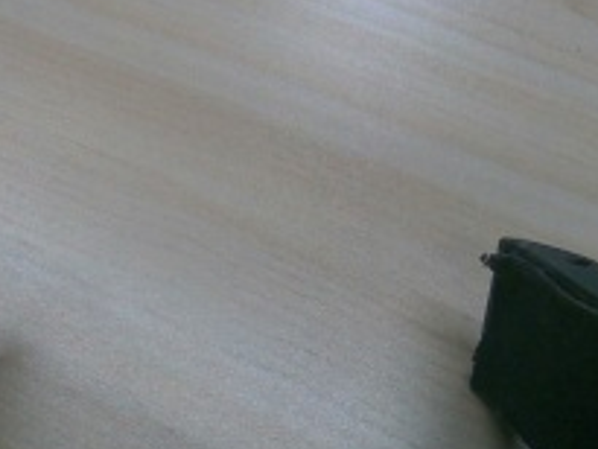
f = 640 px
Determine the distance from the surface at x=191, y=269 to the surface at x=462, y=182. Answer: 5.6 cm
Determine the distance from the surface at x=150, y=444 to the surface at x=258, y=150. Answer: 6.0 cm
Determine the distance from the surface at x=144, y=430 to the surface at x=296, y=418. Answer: 2.4 cm
If I'm looking through this camera, how far away is the surface at x=296, y=418? Answer: 10.2 cm
The surface at x=258, y=150 and the surface at x=144, y=430: which of them is farther from the lens? Answer: the surface at x=258, y=150
Check if the surface at x=462, y=182 is closer to camera than the surface at x=468, y=430. Answer yes or no. Answer: no
Is the surface at x=191, y=269 less than 20 cm from the camera? Answer yes or no. Answer: yes
Judge whether the surface at x=150, y=444 lies more than 20 cm away from the camera. Answer yes or no. Answer: no
